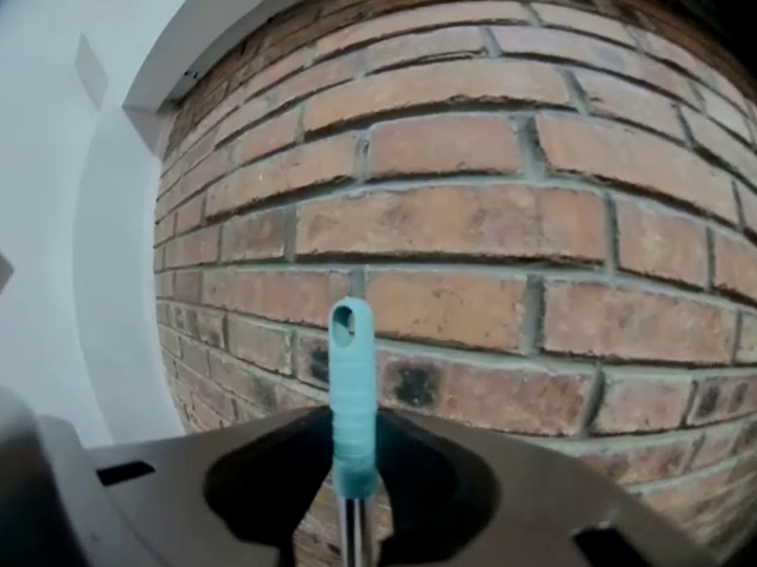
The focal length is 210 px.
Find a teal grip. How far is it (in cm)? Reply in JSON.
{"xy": [350, 321], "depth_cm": 10.6}
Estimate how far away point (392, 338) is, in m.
0.15
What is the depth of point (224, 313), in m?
0.24
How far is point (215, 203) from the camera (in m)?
0.23
